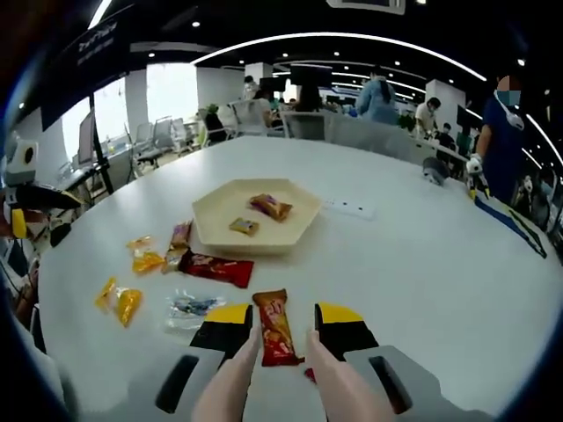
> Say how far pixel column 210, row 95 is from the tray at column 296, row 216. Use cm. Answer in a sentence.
It comes to 611.8 centimetres.
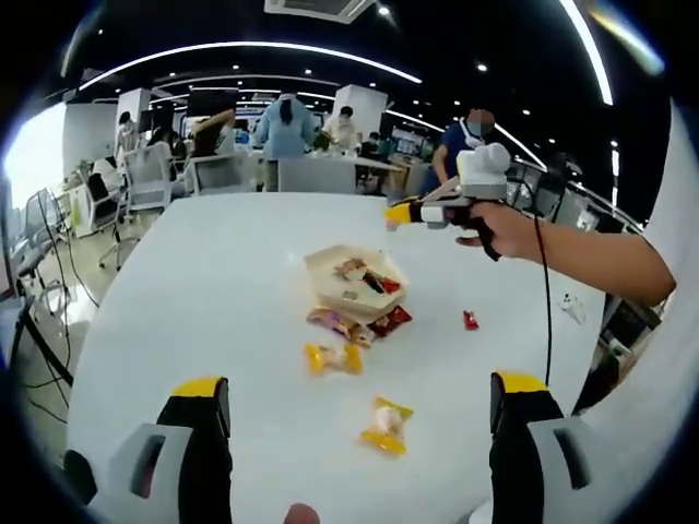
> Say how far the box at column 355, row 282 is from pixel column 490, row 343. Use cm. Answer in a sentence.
It comes to 30.1 centimetres.
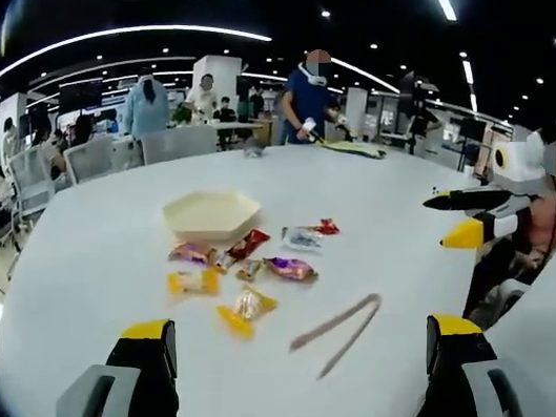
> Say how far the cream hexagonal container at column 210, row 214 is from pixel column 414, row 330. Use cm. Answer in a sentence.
It comes to 43.6 centimetres.
